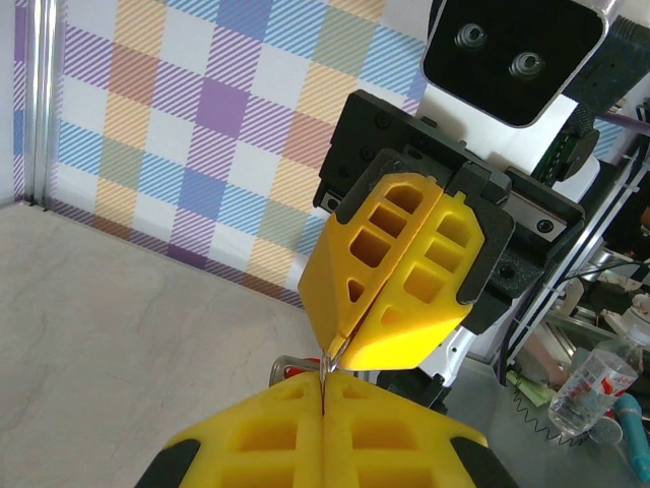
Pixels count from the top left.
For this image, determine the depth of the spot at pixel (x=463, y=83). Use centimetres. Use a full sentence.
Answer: The spot at pixel (x=463, y=83) has a depth from the camera of 12.9 centimetres.
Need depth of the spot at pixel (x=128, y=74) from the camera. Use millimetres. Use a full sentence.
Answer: The distance from the camera to the spot at pixel (x=128, y=74) is 730 millimetres.
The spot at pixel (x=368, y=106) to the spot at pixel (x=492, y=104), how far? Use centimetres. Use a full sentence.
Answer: The distance separating the spot at pixel (x=368, y=106) and the spot at pixel (x=492, y=104) is roughly 4.5 centimetres.
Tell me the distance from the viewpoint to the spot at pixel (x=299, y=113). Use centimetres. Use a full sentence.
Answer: From where the picture was taken, the spot at pixel (x=299, y=113) is about 71.6 centimetres away.
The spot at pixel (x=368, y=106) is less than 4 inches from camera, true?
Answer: No
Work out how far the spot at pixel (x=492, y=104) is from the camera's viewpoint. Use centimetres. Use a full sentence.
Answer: The spot at pixel (x=492, y=104) appears at a camera distance of 12.8 centimetres.
